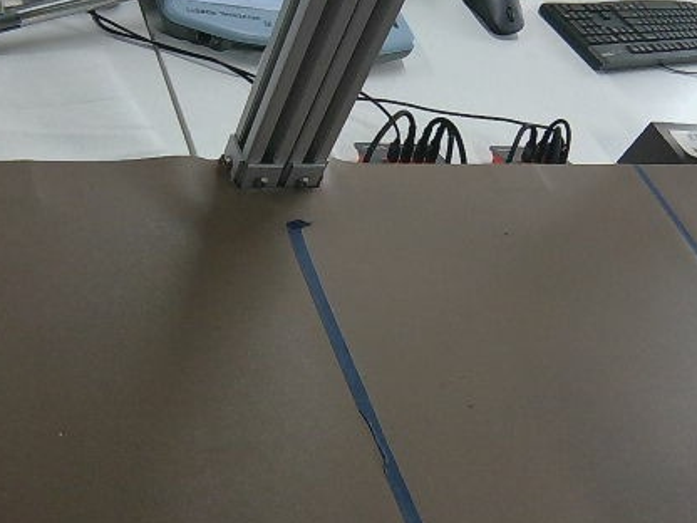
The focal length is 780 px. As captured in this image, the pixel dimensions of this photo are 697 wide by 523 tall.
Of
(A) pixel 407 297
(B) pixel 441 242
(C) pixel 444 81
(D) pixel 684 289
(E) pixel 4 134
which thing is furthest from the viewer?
(C) pixel 444 81

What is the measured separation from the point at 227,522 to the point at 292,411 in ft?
0.249

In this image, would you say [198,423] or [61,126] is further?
[61,126]

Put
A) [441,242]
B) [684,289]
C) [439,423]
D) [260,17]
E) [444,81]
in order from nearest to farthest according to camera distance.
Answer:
1. [439,423]
2. [441,242]
3. [684,289]
4. [260,17]
5. [444,81]

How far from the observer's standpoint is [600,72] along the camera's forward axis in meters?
1.111

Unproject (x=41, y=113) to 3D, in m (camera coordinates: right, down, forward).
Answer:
(-0.258, -0.125, 0.656)

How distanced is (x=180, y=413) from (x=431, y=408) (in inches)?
6.15

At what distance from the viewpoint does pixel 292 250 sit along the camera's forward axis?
0.522 m

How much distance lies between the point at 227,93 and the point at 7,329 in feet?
1.341

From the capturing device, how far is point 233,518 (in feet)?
1.286

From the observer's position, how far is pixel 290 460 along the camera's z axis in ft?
1.391

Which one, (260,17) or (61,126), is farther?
(260,17)

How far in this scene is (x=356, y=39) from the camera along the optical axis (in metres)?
0.466

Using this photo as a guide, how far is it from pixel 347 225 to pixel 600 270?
0.226m

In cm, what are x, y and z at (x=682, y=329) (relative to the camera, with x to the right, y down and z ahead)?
(27.1, 5.5, 63.0)

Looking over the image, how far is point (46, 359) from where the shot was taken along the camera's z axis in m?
0.408

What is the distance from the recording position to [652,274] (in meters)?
0.664

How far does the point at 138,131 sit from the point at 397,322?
0.313 metres

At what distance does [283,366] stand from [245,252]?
86mm

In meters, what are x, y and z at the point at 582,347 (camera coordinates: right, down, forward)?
(0.171, 0.063, 0.571)

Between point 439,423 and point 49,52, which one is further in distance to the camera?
point 49,52

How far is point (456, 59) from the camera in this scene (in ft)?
3.213

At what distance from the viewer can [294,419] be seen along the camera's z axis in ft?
1.446
